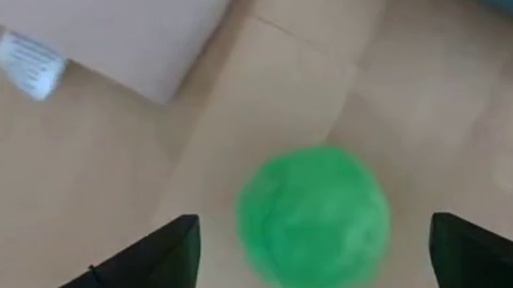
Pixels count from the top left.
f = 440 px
> what sideways move puts the gripper in line with the green ball at (313, 225)? Report lengths in m. Leave out the unit. Use signs: + is right.
+0.001
> What forward distance along the tool axis separates the fingertips from the green ball at (313, 225)? Report lengths in m. Leave out the unit.
0.009
